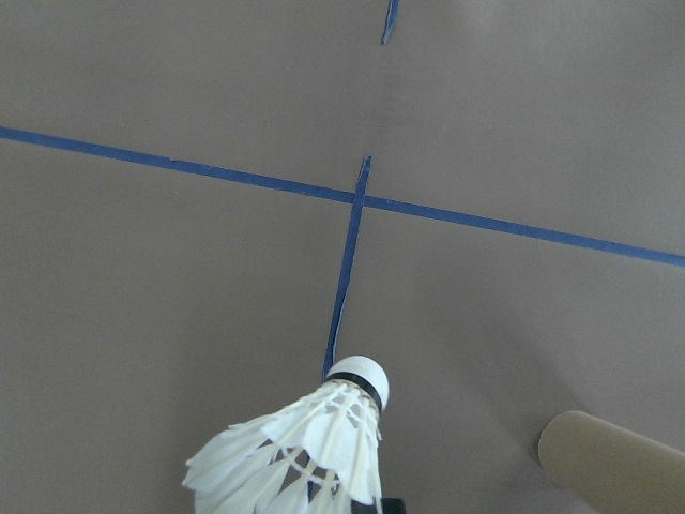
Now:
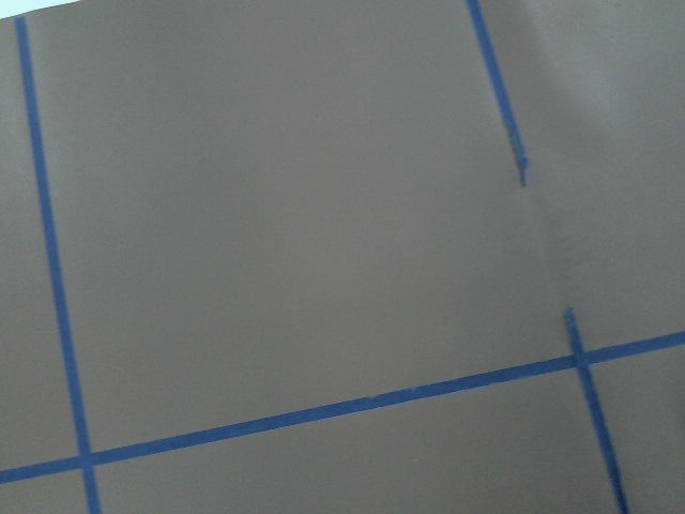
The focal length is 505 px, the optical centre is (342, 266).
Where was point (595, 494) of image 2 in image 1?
[319, 307]
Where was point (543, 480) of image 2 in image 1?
[283, 279]
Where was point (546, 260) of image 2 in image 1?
[369, 110]
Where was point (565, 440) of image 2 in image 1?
[316, 256]
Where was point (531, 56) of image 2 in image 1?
out of view
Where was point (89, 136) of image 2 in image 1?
out of view
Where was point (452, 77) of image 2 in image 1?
out of view
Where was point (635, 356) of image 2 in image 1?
[403, 216]
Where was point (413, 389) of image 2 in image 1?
[212, 163]
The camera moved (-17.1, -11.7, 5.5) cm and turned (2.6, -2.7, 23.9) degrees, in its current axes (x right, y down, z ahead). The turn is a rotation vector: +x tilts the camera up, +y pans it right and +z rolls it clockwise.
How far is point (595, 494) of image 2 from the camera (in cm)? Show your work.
Match in image 1: (319, 307)
Lens distortion: small
Corrected for the turn = (319, 307) rotated by (-2.6, 2.7, -23.9) degrees = (365, 330)
Disparity in x = 365 - 595 = -230 px
Pixels from centre = 365 - 342 = 23 px
Depth = (focal length × move right - pixels from centre × move ahead) / disparity = (505 × (-17.1) - 23 × 5.5) / (-230) = (-8635.5 - 126.5) / (-230) = -8762 / (-230) = 38.1 cm
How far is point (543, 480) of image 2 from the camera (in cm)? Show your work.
Match in image 1: (283, 279)
Lens distortion: small
Corrected for the turn = (283, 279) rotated by (-2.6, 2.7, -23.9) degrees = (321, 319)
Disparity in x = 321 - 543 = -222 px
Pixels from centre = 321 - 342 = -21 px
Depth = (focal length × move right - pixels from centre × move ahead) / disparity = (505 × (-17.1) - (-21) × 5.5) / (-222) = (-8635.5 - (-115.5)) / (-222) = -8520 / (-222) = 38.4 cm
